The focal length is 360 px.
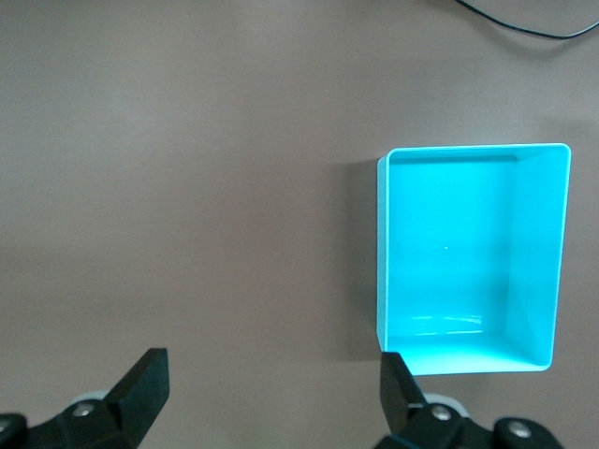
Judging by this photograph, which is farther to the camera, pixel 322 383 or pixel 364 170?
pixel 322 383

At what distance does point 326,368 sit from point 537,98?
54.9 centimetres

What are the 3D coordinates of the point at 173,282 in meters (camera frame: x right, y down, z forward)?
(-0.211, 0.094, 0.596)

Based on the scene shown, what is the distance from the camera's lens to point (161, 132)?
556mm

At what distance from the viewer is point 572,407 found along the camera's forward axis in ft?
2.087

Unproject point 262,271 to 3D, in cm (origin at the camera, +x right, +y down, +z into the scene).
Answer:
(-6.4, 7.5, 59.4)

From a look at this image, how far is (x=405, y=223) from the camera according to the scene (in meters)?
0.579

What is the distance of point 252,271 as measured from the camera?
59.4cm

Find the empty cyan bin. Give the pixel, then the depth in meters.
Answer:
(473, 253), 0.588 meters

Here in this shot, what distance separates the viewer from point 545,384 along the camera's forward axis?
2.063 ft

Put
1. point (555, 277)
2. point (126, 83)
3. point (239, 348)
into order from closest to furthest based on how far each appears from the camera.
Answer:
point (555, 277), point (126, 83), point (239, 348)

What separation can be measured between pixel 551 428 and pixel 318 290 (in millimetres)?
493

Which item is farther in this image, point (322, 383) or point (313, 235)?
point (322, 383)

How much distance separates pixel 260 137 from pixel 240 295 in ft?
0.847

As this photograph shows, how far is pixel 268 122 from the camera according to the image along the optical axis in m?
0.554

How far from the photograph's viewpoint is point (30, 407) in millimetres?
633

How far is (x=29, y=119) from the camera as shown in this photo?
21.71 inches

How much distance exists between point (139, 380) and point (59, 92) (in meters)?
0.584
